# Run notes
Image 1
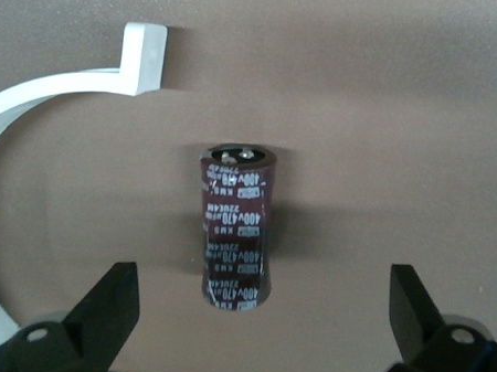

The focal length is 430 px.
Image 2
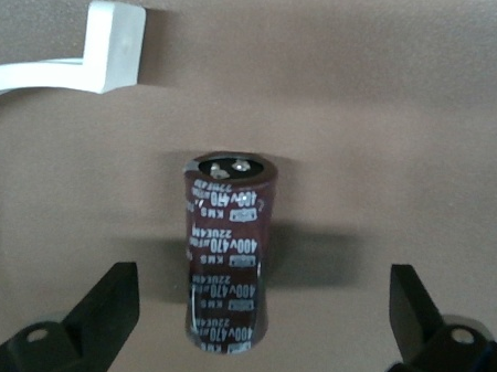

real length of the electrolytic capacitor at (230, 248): 6.7 centimetres
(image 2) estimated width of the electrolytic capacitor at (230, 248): 2.5 centimetres
